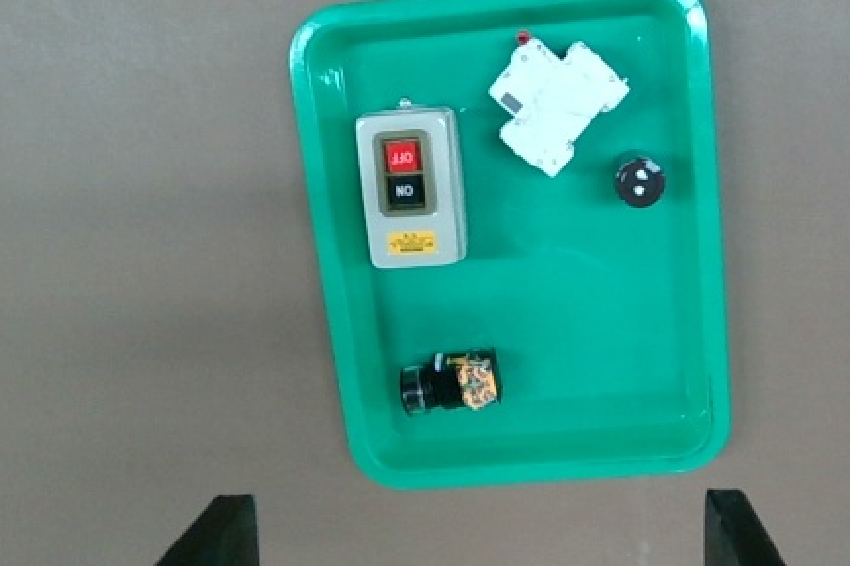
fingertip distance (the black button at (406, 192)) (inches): 12.6
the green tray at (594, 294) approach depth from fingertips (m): 0.363
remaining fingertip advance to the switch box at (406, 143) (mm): 308
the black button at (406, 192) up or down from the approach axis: up
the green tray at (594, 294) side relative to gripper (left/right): right
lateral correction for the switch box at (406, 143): left
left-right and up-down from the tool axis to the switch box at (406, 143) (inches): 2.7 to the left, 3.2 up
